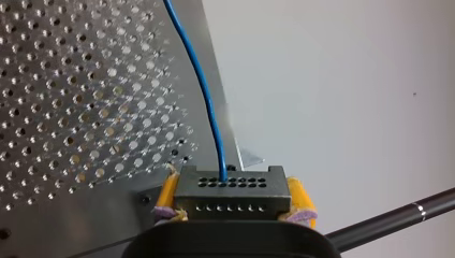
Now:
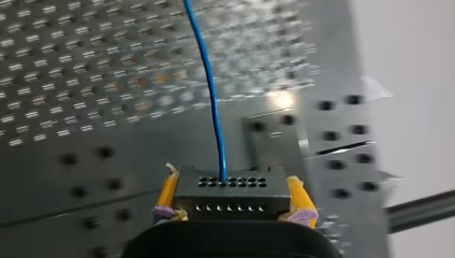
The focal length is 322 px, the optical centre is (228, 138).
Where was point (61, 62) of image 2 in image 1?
out of view
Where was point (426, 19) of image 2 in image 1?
[289, 96]
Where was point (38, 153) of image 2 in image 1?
out of view
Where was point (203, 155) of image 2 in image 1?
[96, 228]
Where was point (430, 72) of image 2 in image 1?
[298, 138]
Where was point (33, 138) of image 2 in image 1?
out of view
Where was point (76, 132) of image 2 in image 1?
out of view
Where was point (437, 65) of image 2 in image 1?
[303, 132]
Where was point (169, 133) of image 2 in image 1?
[62, 212]
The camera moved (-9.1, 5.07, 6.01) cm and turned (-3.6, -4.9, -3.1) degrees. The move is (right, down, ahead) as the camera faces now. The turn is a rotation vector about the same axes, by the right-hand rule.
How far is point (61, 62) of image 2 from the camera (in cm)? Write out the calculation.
In image 1: out of view, so can't triangulate
Depth ≈ 27.1 cm
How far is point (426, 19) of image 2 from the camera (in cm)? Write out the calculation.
In image 1: (289, 96)
Lens distortion: small
Without the rotation = (289, 96) rotated by (3.6, 4.9, 3.1) degrees = (322, 78)
Shift in x = 322 − 426 = -104 px
Pixels from centre = 322 − 228 = 94 px
Depth = (focal length × move right − pixels from centre × move ahead) ÷ shift = (322 × (-9.1) − 94 × 6.01) ÷ (-104) = (-2930.2 − 564.94) ÷ (-104) = -3495.14 ÷ (-104) = 33.6 cm
